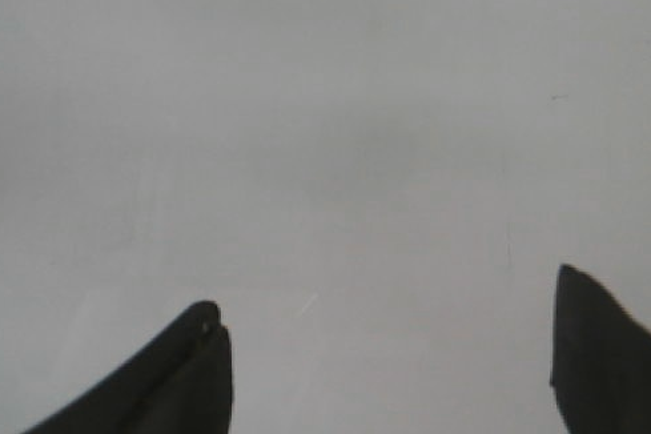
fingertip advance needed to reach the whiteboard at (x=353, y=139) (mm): 245
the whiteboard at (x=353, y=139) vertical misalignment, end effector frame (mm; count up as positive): -43
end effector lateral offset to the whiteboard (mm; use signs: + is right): -21
